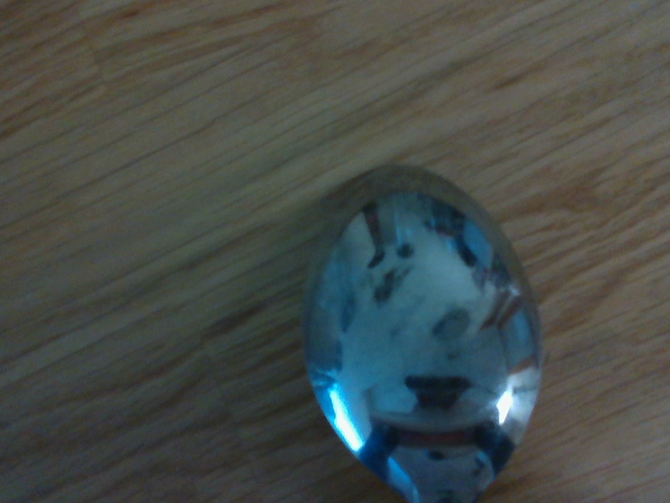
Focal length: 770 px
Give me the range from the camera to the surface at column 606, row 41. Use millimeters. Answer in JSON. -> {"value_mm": 153}
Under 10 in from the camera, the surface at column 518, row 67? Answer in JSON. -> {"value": true}
